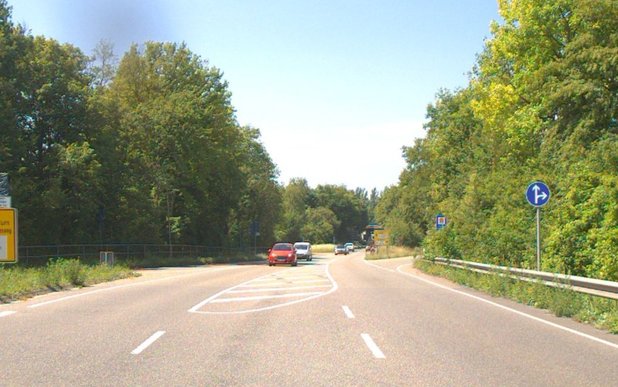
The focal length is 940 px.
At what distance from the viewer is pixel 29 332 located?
14299 mm

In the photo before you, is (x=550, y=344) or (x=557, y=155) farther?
(x=557, y=155)

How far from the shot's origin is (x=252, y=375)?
10.2 metres

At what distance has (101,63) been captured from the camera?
63765 mm

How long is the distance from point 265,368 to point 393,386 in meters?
1.78

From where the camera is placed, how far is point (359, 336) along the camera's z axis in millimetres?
14202

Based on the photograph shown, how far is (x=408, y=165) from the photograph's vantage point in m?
65.9

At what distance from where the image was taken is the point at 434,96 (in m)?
57.4

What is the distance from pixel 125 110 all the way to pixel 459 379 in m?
57.1

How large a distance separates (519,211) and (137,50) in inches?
1790

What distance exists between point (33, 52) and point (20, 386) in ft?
146

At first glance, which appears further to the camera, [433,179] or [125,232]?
[125,232]

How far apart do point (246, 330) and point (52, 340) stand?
3.13m

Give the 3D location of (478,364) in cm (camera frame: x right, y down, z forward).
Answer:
(204, 196, 1129)

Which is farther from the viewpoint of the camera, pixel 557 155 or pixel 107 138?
pixel 107 138

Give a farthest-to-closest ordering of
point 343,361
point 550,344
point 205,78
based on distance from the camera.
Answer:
point 205,78 > point 550,344 > point 343,361

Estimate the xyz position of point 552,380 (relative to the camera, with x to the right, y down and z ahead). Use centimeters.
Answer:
(261, 191, 1004)

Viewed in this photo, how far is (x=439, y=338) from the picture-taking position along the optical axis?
1420 cm

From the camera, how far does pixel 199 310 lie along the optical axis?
1868cm

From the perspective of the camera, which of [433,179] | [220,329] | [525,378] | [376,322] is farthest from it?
[433,179]

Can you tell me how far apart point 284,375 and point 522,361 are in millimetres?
3257

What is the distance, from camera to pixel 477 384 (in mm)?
9611

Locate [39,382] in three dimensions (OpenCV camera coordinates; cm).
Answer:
(-273, 182, 939)
